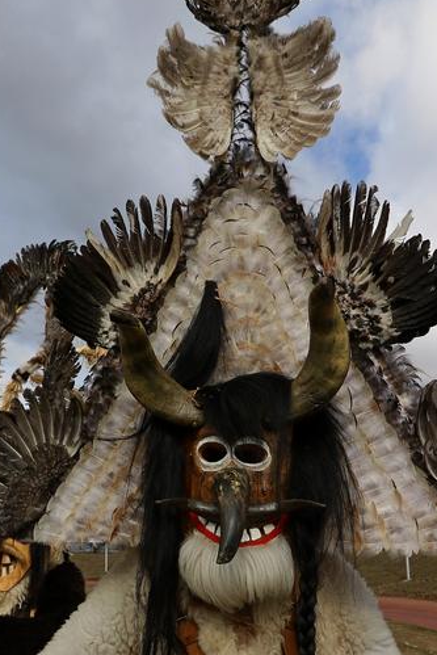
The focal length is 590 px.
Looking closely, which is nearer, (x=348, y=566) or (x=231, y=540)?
(x=231, y=540)

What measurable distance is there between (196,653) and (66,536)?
1.52 feet

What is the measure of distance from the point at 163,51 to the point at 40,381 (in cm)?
165

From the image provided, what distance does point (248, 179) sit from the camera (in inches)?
65.1

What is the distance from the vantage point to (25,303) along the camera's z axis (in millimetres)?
3385

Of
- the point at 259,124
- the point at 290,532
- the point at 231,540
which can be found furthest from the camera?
the point at 259,124

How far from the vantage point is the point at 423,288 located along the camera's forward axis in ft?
5.49

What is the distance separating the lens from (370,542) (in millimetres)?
1553

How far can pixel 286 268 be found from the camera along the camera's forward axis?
5.43ft

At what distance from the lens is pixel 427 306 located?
1663mm

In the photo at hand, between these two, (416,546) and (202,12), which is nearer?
(416,546)

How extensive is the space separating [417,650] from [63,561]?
26.3 feet

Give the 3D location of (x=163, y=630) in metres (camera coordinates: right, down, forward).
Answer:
(-0.14, 0.76, 1.38)

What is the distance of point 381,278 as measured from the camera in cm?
167

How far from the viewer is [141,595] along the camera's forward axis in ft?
4.78

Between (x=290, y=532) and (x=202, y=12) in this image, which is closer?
(x=290, y=532)

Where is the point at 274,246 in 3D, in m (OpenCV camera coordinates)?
(0.14, -0.20, 1.66)

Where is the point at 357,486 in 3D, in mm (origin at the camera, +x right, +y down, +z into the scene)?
(379, 436, 1591)

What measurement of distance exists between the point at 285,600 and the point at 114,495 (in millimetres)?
538

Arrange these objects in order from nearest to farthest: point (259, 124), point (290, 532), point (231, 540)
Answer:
point (231, 540) → point (290, 532) → point (259, 124)

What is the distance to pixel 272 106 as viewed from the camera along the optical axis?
1800 mm

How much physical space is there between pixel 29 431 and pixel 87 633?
0.58 metres

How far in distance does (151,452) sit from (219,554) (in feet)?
1.24
